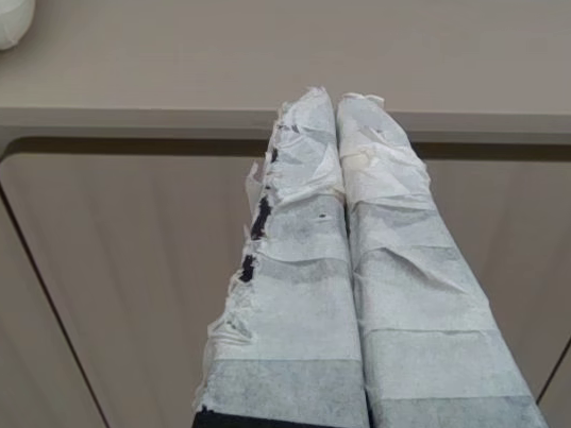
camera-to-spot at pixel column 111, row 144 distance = 422 mm.
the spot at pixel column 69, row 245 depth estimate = 493 mm.
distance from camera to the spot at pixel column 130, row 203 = 455 mm.
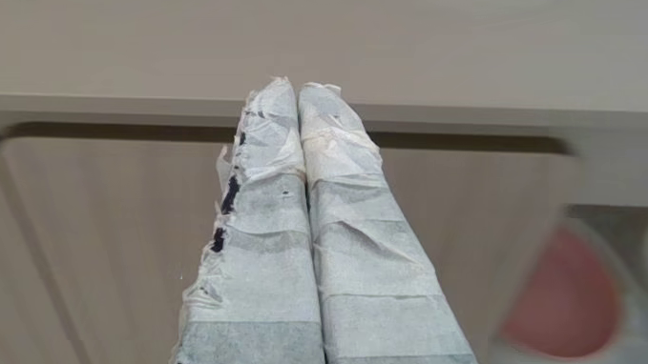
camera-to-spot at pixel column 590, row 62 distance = 448 mm.
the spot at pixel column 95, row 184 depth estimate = 441 mm.
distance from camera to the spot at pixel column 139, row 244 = 496 mm.
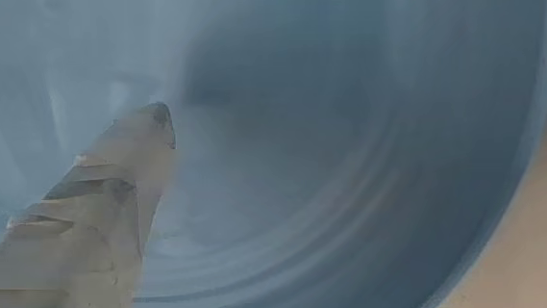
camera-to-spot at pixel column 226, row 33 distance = 148 mm.
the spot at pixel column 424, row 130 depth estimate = 130 mm.
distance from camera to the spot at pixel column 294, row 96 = 147 mm.
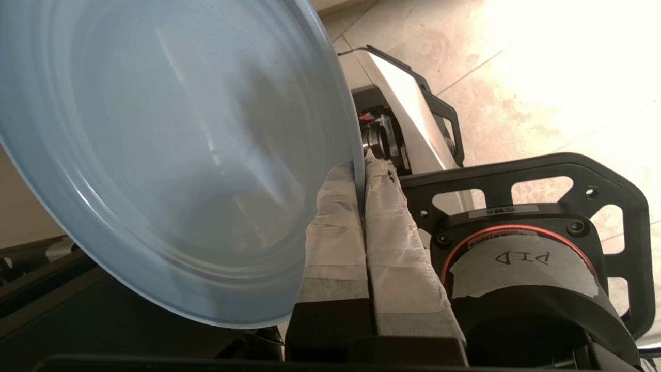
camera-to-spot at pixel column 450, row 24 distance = 955 mm.
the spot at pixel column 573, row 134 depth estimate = 969 mm.
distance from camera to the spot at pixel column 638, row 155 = 933 mm.
